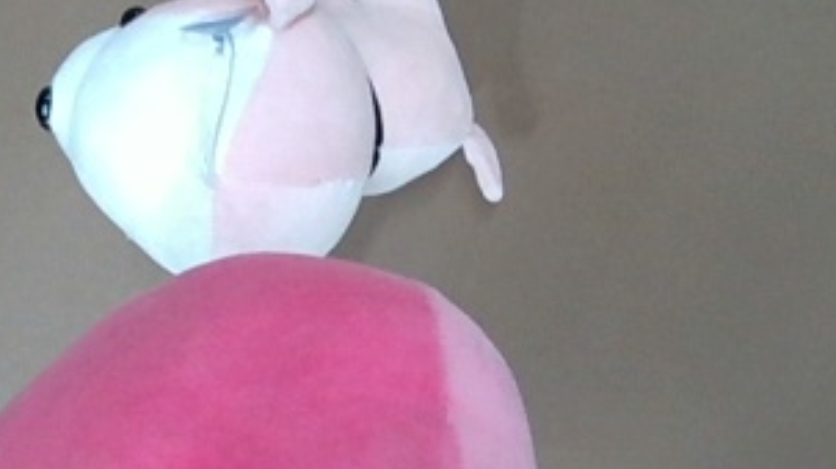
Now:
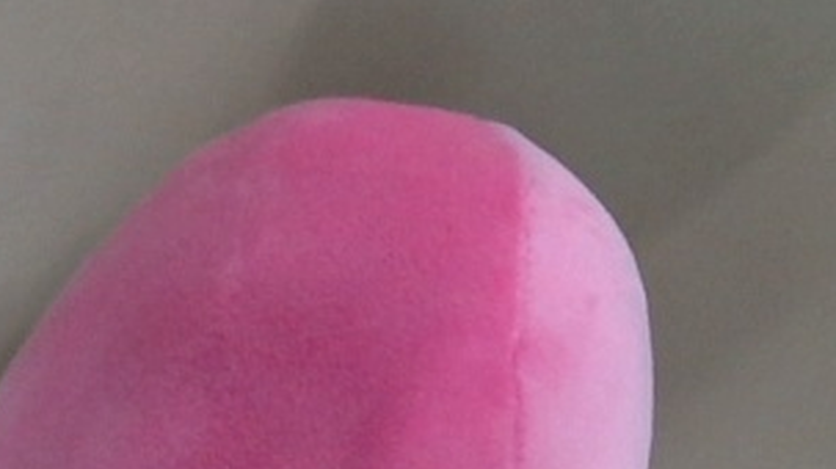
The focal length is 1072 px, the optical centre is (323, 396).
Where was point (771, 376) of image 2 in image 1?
out of view
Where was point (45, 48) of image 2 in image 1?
out of view
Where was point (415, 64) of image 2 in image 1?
out of view
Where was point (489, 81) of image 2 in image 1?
out of view
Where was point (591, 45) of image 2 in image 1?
out of view
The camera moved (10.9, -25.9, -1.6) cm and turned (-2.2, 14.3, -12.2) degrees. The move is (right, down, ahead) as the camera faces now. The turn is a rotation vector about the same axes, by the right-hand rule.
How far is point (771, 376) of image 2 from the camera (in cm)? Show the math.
Same point in image 1: out of view, so can't triangulate
Depth by eye: about 43.7 cm
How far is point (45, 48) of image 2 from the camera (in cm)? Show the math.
Same point in image 1: out of view, so can't triangulate
Depth by eye: about 36.6 cm
